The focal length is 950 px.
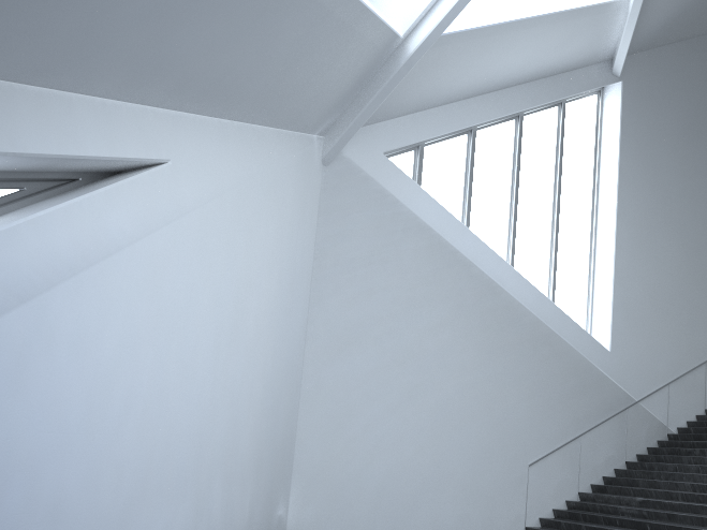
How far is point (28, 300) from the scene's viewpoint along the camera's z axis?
620 centimetres

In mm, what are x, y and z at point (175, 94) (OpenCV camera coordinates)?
(-1607, -1539, 8858)

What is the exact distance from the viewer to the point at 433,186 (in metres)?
17.2

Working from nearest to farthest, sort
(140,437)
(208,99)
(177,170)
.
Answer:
(140,437)
(177,170)
(208,99)

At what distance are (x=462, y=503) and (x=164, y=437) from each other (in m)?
8.55

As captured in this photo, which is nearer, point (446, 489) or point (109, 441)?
point (109, 441)

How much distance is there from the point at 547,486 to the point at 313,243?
22.3ft

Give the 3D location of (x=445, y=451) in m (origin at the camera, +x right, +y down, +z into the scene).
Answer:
(1.56, 3.15, 15.91)

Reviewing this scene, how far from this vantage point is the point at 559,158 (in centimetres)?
1944

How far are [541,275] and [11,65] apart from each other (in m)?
14.0

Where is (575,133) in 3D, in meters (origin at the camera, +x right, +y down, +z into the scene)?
(4.71, -2.79, 20.01)

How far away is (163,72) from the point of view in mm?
8232

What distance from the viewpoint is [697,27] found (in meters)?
21.7

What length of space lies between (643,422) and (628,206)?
4.58 metres

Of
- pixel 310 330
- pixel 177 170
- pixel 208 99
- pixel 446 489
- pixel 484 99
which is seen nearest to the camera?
pixel 177 170

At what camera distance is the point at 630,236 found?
19.9 m

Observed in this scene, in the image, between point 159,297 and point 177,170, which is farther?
point 177,170

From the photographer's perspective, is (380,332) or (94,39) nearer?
(94,39)

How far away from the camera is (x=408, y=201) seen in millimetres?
15954

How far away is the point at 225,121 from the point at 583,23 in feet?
29.9

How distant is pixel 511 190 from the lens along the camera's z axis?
1847cm

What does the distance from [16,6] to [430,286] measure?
10.9m

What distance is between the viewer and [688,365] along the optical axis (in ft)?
68.4
